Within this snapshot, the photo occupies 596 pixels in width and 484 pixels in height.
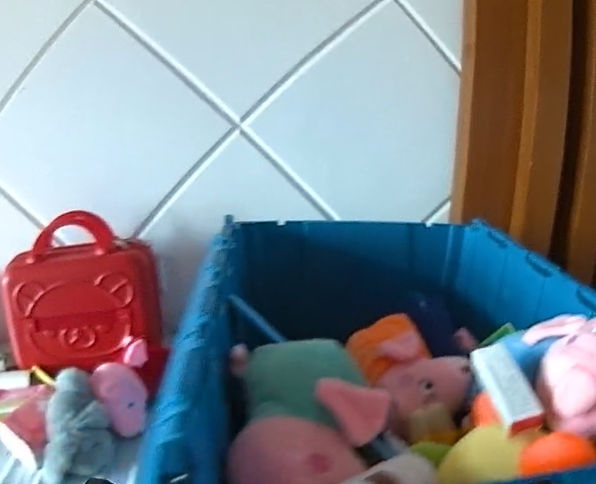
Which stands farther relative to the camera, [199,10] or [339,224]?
[199,10]

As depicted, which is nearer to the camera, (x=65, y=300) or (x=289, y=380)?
(x=289, y=380)

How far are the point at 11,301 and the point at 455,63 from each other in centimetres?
98.1

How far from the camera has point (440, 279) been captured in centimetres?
74.8

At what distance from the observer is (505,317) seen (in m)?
0.585

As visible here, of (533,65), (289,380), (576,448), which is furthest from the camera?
(533,65)

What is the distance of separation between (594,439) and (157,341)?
74.3cm

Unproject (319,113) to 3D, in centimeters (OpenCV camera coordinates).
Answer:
(4.1, -26.0, 92.8)

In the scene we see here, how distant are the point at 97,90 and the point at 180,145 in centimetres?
21.2

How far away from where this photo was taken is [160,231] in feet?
3.121

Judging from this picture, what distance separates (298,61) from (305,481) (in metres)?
0.808

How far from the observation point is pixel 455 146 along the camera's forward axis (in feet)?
3.197

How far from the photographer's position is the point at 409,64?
3.015ft

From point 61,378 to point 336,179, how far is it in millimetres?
638

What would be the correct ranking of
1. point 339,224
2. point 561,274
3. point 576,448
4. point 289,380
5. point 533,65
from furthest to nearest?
point 533,65
point 339,224
point 561,274
point 289,380
point 576,448

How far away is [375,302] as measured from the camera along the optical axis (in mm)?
741

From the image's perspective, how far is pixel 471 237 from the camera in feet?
2.339

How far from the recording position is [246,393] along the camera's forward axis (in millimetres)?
363

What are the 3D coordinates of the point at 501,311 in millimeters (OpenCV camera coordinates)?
(277, 87, 602)

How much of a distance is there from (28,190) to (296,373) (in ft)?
2.680

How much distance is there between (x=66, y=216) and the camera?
790 mm

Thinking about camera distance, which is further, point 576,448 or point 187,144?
point 187,144

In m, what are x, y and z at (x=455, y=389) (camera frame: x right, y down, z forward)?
(0.148, 0.134, 0.409)
